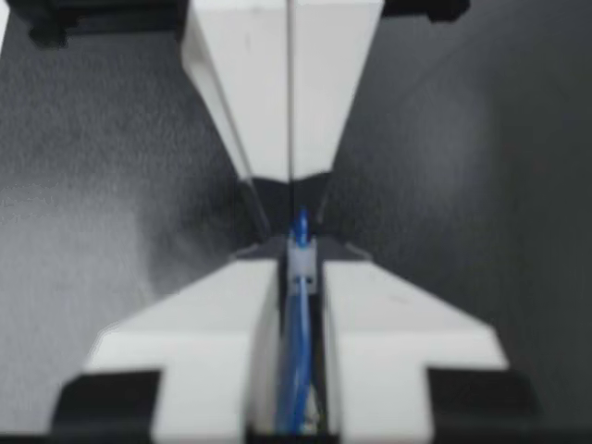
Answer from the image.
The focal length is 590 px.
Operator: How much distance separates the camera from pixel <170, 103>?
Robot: 14.2 in
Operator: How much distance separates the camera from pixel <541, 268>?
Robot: 13.8 in
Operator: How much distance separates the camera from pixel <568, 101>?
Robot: 15.4 in
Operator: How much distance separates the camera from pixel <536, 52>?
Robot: 15.8 in
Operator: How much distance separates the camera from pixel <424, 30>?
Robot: 15.7 in
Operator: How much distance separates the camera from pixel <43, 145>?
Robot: 13.5 in
